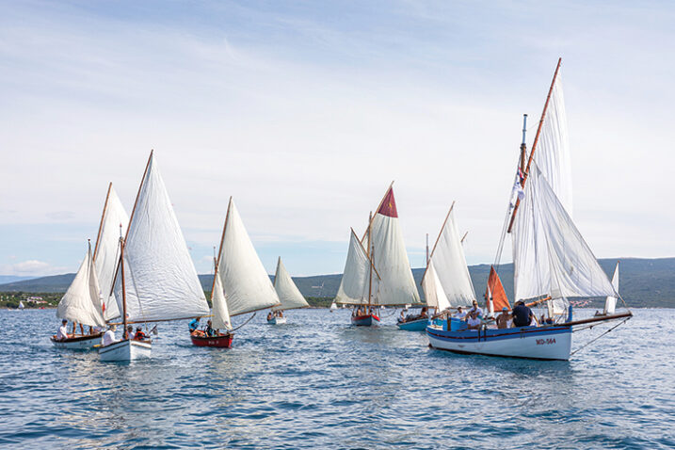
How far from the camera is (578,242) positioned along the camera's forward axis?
35.8m

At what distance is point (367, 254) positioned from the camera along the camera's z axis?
261 ft

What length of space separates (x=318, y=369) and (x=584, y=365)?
1933 cm

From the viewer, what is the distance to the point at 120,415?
24.4m

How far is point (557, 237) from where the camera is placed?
122 feet

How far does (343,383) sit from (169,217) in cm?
1961

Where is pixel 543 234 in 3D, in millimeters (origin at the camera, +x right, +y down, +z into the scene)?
(14136, 678, 39375)

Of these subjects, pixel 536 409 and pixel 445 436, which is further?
pixel 536 409

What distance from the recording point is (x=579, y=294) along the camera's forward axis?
35656 mm

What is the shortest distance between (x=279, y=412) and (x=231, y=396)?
443cm

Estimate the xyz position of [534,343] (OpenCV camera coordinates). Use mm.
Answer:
(13619, 8178, 39750)

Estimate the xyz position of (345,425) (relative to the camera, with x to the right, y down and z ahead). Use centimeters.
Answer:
(30, 796, 2286)

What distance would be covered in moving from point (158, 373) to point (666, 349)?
51.0m

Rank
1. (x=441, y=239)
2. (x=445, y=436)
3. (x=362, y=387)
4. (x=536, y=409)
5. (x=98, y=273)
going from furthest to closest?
(x=441, y=239), (x=98, y=273), (x=362, y=387), (x=536, y=409), (x=445, y=436)

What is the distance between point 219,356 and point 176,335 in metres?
29.1

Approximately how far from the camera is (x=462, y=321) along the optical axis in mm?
49281

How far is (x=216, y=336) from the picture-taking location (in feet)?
167

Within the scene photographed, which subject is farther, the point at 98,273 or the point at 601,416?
the point at 98,273

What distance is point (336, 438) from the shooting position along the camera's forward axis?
20.9 metres

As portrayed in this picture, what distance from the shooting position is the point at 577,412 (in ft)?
82.4

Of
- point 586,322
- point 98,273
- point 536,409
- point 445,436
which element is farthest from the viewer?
point 98,273

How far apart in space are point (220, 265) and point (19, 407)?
27.1 meters

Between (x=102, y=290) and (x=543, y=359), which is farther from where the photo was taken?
(x=102, y=290)
